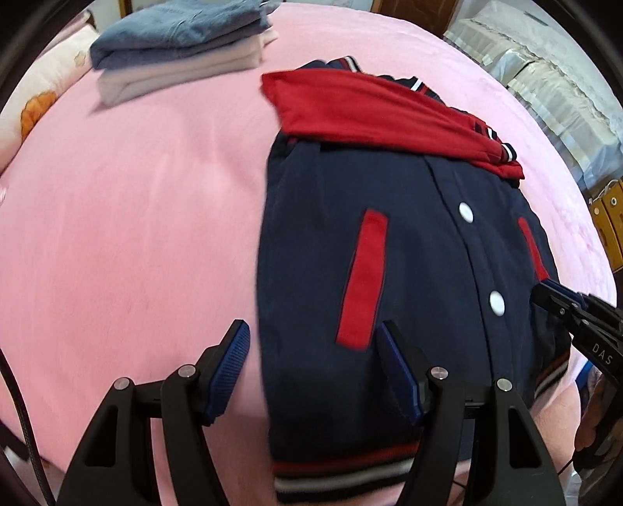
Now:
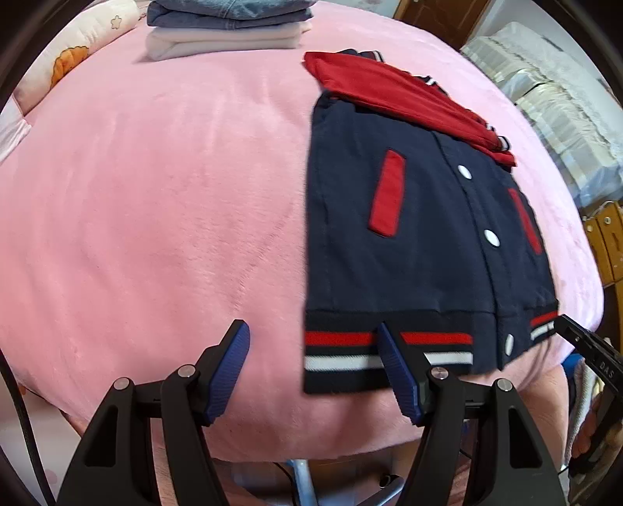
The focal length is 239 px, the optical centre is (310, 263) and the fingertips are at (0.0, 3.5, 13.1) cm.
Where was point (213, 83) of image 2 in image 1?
[158, 139]
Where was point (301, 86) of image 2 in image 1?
[255, 128]
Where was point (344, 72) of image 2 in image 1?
[310, 94]
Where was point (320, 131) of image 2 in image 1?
[275, 199]
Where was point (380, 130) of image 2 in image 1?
[354, 177]
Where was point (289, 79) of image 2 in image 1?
[241, 118]
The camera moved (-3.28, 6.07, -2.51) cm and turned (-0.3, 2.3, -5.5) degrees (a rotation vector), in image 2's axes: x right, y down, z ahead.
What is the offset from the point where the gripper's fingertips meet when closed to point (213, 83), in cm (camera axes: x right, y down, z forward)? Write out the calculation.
In image 1: (158, 139)
Lens distortion: too large to triangulate
Depth ≈ 16.7 cm
Right of the camera ≈ -9.4 cm
Down from the camera ≈ -17.4 cm
From the fingertips = (right, down, depth) - fingertips = (-9.4, -17.4, 16.7) - (0.0, 3.5, 13.1) = (-9.4, -20.9, 3.6) cm
Is that point where the fingertips would close? no
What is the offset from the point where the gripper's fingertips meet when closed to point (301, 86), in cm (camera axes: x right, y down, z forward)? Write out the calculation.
In image 1: (255, 128)
Lens distortion: too large to triangulate
Depth ≈ 19.1 cm
Right of the camera ≈ -0.9 cm
Down from the camera ≈ -17.7 cm
From the fingertips = (right, down, depth) - fingertips = (-0.9, -17.7, 19.1) - (0.0, 3.5, 13.1) = (-0.9, -21.2, 6.0) cm
Is that point where the fingertips would close? no
